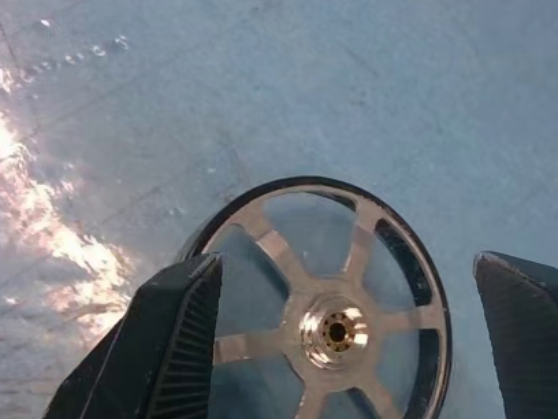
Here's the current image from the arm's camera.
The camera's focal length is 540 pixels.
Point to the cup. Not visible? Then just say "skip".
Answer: skip
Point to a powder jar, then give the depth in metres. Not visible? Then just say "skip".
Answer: skip
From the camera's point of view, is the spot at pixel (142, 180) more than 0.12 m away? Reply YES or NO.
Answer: YES
